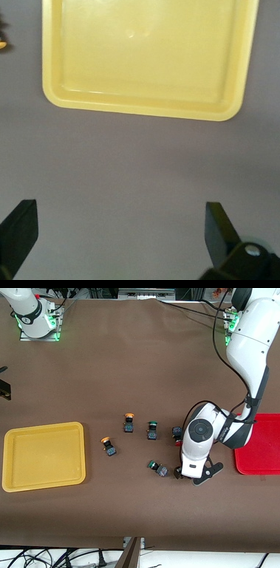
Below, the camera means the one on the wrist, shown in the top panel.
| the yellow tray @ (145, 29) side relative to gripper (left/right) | right |
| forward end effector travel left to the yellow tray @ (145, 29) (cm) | 33.5 |
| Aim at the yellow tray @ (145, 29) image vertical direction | up |
